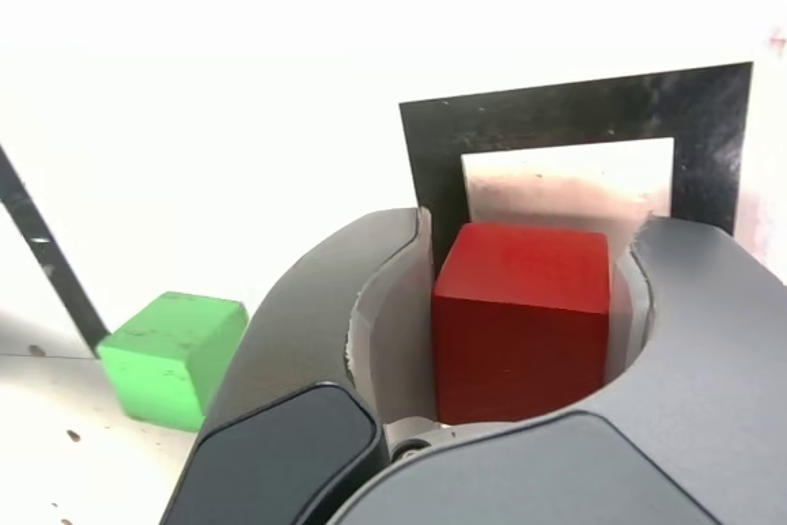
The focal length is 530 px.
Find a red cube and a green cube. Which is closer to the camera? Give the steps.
Red cube: pixel (551, 352), depth ≈ 11.5 cm
Green cube: pixel (167, 358), depth ≈ 19.3 cm
Compare the depths: 11.5 < 19.3
Closer: red cube
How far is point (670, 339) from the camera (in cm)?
7.1
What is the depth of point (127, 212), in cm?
21.4
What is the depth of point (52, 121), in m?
0.201
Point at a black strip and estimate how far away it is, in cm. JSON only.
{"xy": [25, 210], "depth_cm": 22.9}
